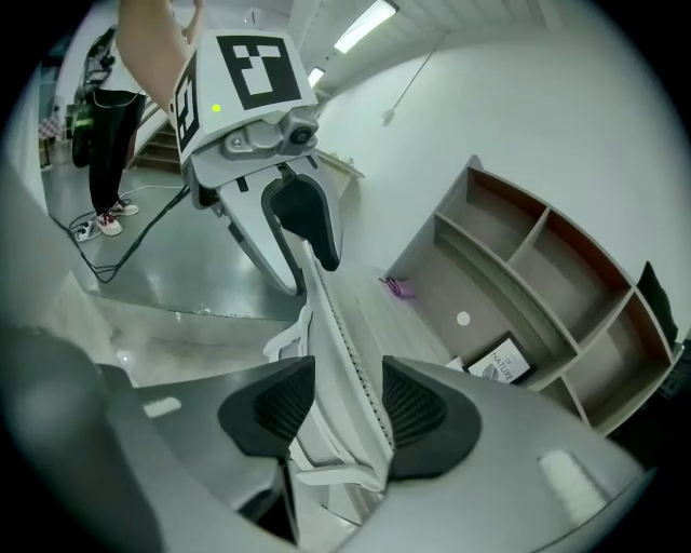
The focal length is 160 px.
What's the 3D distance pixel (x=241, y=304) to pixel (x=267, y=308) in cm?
Around 13.5 cm.
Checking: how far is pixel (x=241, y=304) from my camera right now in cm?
Around 74.3 cm.
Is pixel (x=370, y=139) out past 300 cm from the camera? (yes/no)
No
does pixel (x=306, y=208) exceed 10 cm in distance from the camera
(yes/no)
Yes
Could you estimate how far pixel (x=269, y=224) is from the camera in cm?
That's 10.3 cm.
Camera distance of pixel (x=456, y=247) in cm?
The depth is 56.2 cm.
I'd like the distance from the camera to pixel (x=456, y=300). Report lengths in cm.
I'd say 54.6 cm.
